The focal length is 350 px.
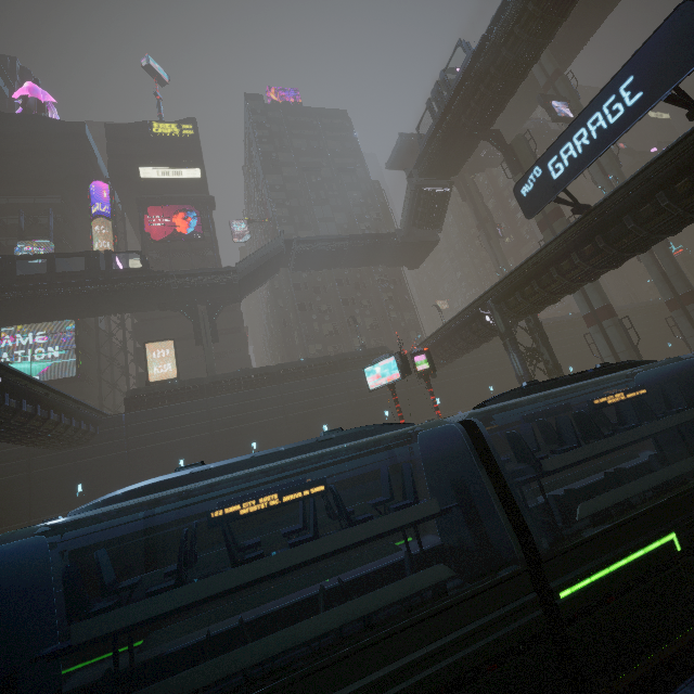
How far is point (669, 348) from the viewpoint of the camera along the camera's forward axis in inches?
1820

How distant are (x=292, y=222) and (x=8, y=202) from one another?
33971 millimetres

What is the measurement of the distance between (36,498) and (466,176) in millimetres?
60260

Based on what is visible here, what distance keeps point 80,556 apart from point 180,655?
23.8m

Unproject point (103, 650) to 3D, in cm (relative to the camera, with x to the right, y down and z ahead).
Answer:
(-640, 797, 912)

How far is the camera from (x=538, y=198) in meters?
16.1

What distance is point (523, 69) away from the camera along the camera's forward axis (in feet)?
85.0

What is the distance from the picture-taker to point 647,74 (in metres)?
11.6

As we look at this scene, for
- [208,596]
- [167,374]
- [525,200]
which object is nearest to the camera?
[208,596]

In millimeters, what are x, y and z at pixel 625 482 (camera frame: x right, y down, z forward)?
(7728, 3751, 9641)

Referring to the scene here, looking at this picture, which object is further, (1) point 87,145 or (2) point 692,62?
(1) point 87,145

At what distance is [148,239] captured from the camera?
1757 inches

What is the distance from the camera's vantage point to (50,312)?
31234 mm

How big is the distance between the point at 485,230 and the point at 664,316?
1068 inches

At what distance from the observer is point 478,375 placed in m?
36.5

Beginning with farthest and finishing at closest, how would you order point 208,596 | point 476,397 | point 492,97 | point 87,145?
point 87,145, point 476,397, point 492,97, point 208,596

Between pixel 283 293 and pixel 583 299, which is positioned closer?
pixel 583 299

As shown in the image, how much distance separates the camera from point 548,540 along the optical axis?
24.1 ft

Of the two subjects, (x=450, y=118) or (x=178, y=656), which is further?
(x=450, y=118)

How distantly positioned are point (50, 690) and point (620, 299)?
80917 millimetres

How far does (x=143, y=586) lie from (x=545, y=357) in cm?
2433

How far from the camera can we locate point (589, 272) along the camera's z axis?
17.6 m

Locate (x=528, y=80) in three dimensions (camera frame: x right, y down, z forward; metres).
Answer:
(22.20, -32.53, 42.41)
